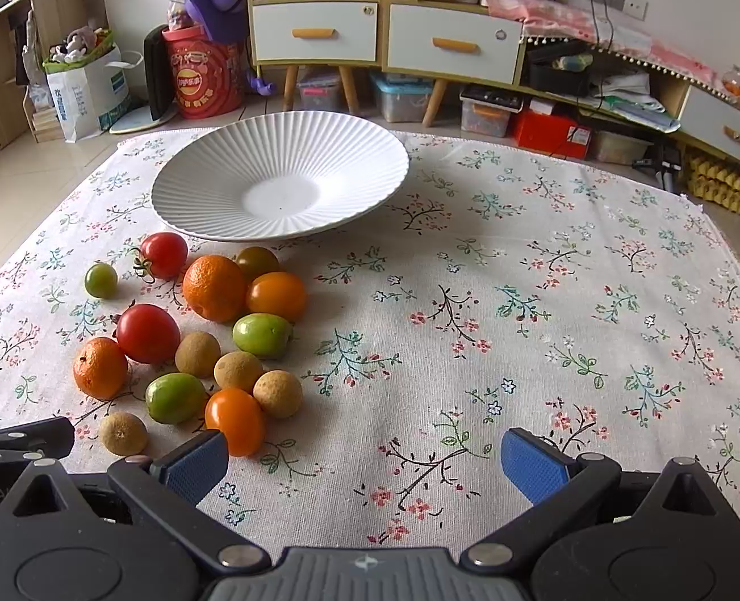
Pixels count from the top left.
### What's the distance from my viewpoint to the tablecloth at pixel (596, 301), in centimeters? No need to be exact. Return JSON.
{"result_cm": 27}

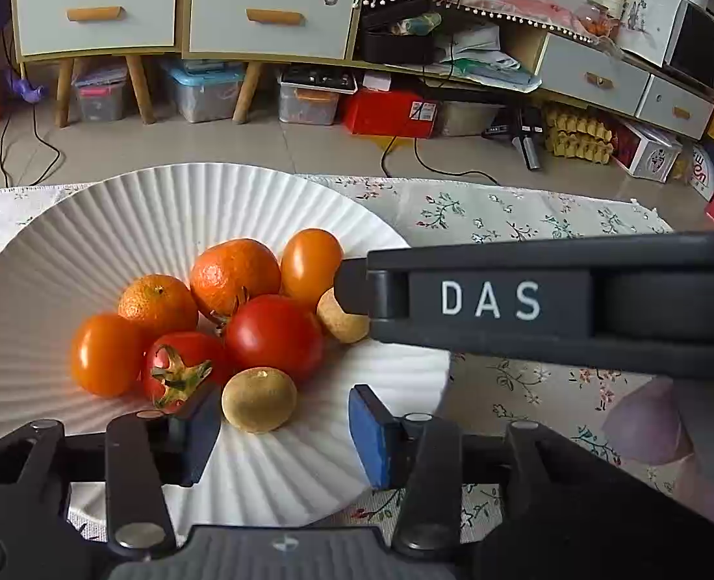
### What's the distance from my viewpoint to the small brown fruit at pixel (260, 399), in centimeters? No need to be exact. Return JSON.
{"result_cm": 16}

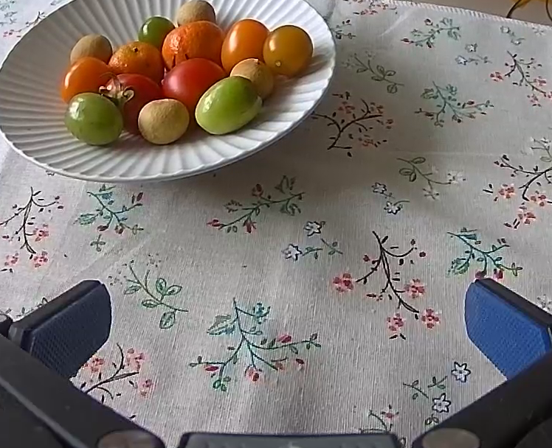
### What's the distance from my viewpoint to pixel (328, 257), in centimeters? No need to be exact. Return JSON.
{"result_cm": 25}

